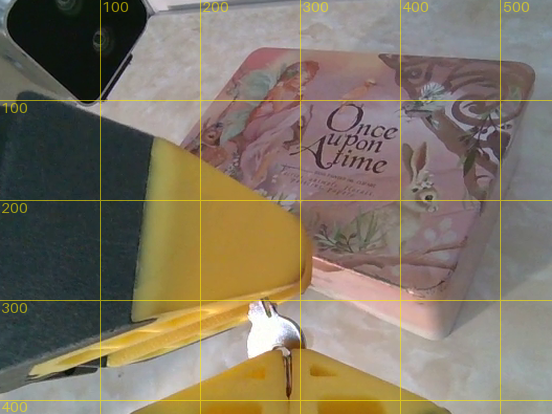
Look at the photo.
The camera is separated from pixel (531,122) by 13 inches.
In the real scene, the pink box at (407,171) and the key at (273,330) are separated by 7 inches, point to point.
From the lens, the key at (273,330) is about 4 inches away.
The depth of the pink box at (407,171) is 10 inches.
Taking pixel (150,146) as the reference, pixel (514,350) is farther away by 7 inches.
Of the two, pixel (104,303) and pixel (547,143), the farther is pixel (547,143).
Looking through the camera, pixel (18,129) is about 3 inches away.
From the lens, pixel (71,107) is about 3 inches away.
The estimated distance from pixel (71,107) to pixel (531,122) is 14 inches.
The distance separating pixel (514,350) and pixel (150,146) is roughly 11 inches.
